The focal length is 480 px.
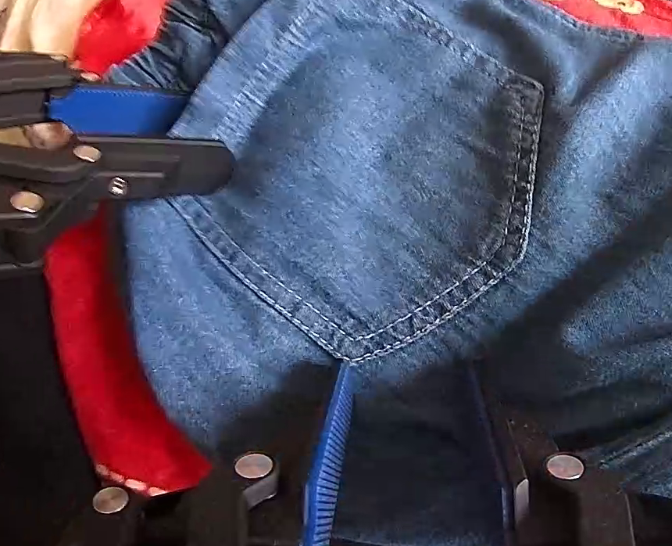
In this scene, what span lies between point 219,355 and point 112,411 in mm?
59

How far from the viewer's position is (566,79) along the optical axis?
0.12 metres

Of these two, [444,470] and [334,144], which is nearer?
[444,470]

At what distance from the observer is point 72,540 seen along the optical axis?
6.2cm

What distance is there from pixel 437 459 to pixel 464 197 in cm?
6.9

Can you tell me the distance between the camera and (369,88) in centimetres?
14.1

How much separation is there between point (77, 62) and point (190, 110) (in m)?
0.20

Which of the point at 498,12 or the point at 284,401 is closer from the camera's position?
the point at 284,401

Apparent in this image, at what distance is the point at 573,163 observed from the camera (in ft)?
0.38

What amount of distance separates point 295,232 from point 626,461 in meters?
0.10

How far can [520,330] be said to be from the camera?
11.2 cm

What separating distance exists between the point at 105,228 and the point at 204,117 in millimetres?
63

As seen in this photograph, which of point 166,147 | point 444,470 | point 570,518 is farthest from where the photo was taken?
point 166,147

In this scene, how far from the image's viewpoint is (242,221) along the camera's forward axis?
0.14 m

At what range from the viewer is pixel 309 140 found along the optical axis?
0.14 m

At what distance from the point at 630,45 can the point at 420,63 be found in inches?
2.88

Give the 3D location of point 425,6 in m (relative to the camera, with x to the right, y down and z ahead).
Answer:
(0.029, -0.094, 0.149)

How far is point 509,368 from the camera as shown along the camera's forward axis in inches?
4.29

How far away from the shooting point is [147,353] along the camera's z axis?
0.426 ft

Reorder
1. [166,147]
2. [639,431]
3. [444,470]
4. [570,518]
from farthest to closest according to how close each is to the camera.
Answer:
1. [166,147]
2. [444,470]
3. [639,431]
4. [570,518]

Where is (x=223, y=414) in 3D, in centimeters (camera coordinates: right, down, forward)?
(-3.1, 3.8, 12.4)

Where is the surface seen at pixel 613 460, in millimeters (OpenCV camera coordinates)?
(57, 40, 83)
